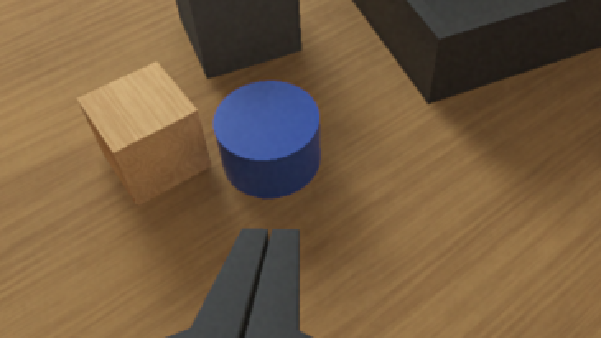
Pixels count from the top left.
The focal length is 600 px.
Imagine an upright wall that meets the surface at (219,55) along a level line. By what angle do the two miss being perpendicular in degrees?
90°

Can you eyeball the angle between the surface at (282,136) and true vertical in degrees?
90°

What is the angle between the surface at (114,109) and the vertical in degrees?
90°

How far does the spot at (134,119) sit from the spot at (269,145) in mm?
52 mm

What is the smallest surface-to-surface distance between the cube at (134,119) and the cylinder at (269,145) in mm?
5 mm

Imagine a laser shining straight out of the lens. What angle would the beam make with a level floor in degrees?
52°

